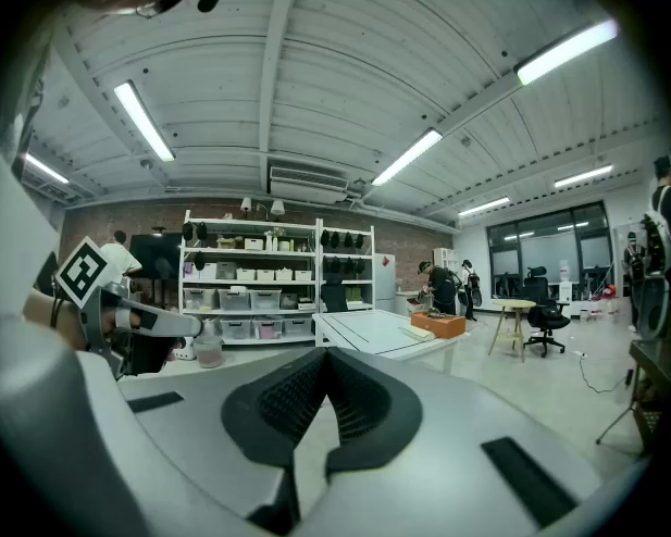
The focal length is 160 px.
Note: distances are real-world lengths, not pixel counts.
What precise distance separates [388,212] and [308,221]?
1765mm

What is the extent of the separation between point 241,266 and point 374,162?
288.2cm

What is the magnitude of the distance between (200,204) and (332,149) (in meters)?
2.60

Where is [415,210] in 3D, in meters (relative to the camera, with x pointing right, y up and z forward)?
(2.238, 1.605, 4.169)

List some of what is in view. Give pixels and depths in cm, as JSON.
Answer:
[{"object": "box", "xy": [439, 324], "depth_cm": 65.6}]

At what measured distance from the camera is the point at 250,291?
2048 mm

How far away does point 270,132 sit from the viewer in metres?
1.68

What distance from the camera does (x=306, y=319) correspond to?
7.614 feet

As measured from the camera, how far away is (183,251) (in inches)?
71.78

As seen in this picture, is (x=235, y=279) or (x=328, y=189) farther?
(x=328, y=189)

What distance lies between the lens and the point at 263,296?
82.28 inches

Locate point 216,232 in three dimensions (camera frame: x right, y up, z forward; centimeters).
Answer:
(-205.7, 63.2, 243.4)

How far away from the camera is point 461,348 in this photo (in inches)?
81.68

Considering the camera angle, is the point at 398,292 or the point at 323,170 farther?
the point at 398,292

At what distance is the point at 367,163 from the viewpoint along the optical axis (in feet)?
7.98

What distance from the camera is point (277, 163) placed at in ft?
7.72

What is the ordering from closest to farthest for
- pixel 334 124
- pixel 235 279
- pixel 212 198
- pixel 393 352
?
pixel 393 352, pixel 334 124, pixel 235 279, pixel 212 198

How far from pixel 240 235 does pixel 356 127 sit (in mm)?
2471
